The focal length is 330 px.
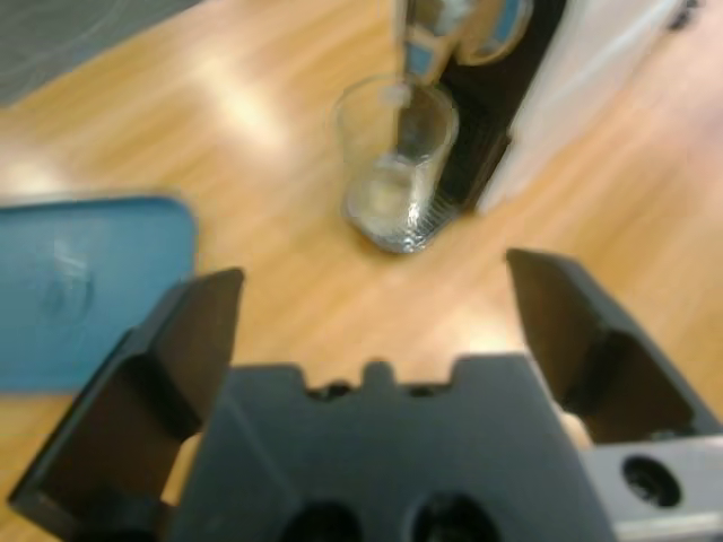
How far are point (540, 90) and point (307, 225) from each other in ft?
0.640

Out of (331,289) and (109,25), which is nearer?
(331,289)

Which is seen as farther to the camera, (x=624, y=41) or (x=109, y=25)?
(x=109, y=25)

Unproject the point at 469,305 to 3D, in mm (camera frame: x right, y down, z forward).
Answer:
(83, 11, 278)

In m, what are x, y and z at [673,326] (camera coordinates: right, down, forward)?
(0.257, 0.029, 0.279)

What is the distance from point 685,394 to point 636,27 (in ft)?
0.814

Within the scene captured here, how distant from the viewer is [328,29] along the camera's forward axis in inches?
14.92

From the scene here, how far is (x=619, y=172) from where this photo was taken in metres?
0.328

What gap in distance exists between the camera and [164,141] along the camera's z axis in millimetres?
320

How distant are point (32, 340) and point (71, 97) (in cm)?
25.5

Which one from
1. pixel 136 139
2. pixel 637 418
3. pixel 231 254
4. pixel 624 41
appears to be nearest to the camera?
pixel 637 418

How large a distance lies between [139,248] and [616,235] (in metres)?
0.419

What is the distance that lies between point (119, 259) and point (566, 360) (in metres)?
0.324

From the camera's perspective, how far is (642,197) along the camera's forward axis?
319 millimetres

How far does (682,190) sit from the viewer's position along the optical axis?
32.4cm

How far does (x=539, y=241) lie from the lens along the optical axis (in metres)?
0.300

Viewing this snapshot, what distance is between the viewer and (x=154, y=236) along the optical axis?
0.932ft

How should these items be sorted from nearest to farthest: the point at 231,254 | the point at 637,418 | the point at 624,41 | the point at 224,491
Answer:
the point at 224,491
the point at 637,418
the point at 624,41
the point at 231,254

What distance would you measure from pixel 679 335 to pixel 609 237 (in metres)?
0.099

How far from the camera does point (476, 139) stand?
0.705ft

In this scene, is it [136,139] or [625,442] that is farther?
[136,139]

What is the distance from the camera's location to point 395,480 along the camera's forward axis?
4.3 cm

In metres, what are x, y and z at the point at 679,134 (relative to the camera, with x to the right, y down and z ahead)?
(0.330, -0.168, 0.347)
